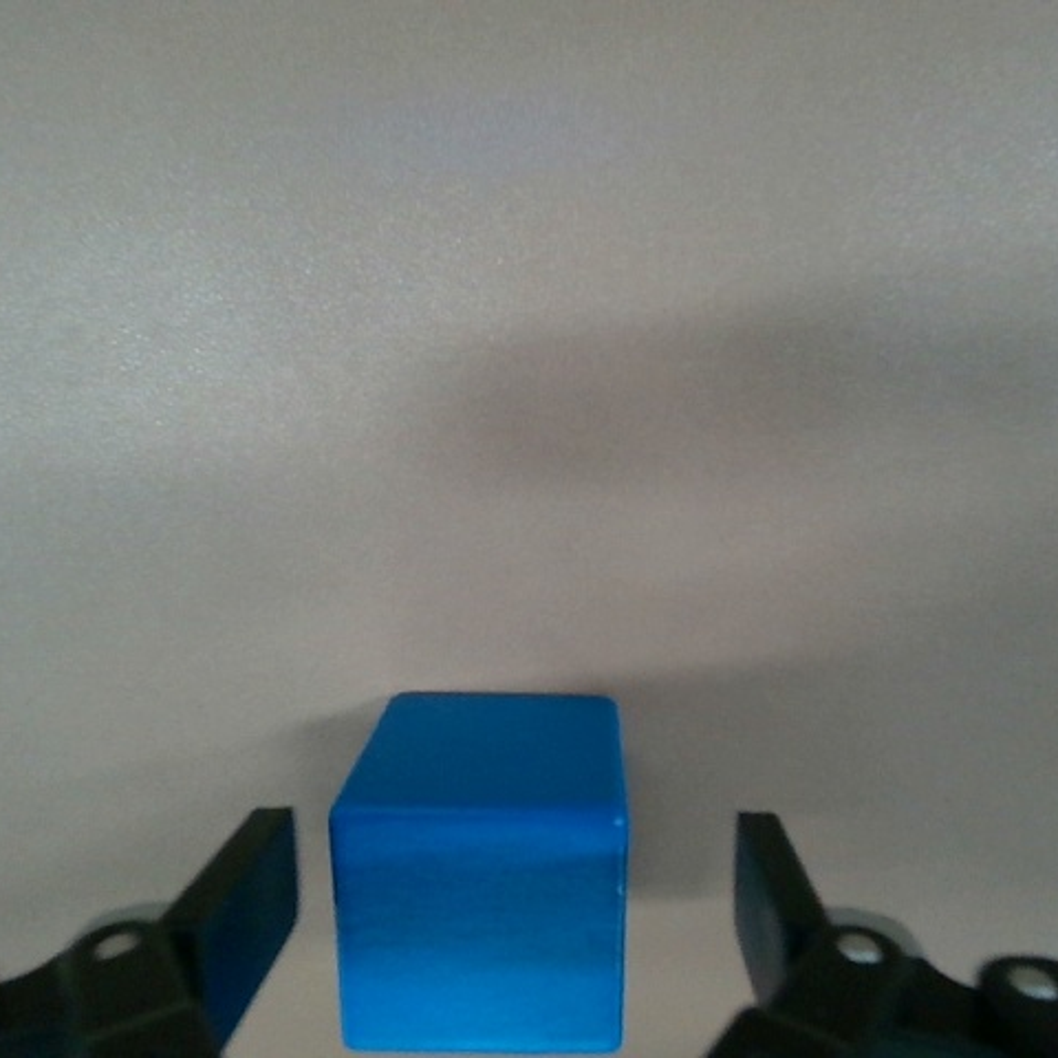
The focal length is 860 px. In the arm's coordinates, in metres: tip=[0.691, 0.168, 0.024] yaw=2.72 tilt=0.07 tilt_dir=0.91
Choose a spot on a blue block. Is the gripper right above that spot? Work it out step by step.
Blue block: at (483, 893)
Where the gripper would land: (524, 842)
Error right in the image ≈ -0.005 m
Error up in the image ≈ 0.004 m
Image right, in the arm's axes = (cos(yaw), sin(yaw)) = (cos(2.72), sin(2.72)) = (-0.912, 0.409)
Image up, in the arm's axes = (-sin(yaw), cos(yaw)) = (-0.409, -0.912)
Move = error right * image right + error up * image up = -0.005 * (-0.912, 0.409) + 0.004 * (-0.409, -0.912) = (0.003, -0.006) m
Goal = tip + move = (0.691, 0.168) + (0.003, -0.006) = (0.694, 0.162) m
Length of the move = sqrt(0.003^2 + (-0.006)^2) = 0.007 m
Lined up (within 0.02 m)? 0.007 < 0.02, so yes
